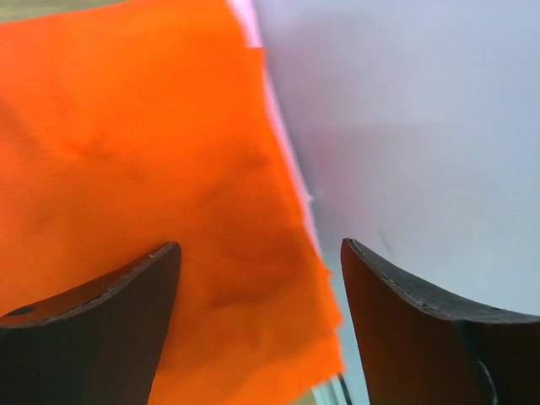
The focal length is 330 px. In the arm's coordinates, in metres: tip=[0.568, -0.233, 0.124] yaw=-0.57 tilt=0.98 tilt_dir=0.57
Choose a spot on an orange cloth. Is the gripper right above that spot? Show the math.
Orange cloth: pixel (139, 145)
Spot straight below the gripper: (237, 242)
Error right in the image: about -0.045 m
Error up in the image: about 0.047 m
Image right, in the arm's axes = (cos(yaw), sin(yaw)) = (cos(-0.57), sin(-0.57)) = (0.842, -0.540)
Image up, in the arm's axes = (-sin(yaw), cos(yaw)) = (0.540, 0.842)
Move = error right * image right + error up * image up = -0.045 * (0.842, -0.540) + 0.047 * (0.540, 0.842) = (-0.013, 0.064) m
New position = tip + move = (0.568, -0.233) + (-0.013, 0.064) = (0.555, -0.169) m
Length of the move = sqrt((-0.013)^2 + 0.064^2) = 0.065 m
Lined up (within 0.02 m)? 0.065 >= 0.02, so no
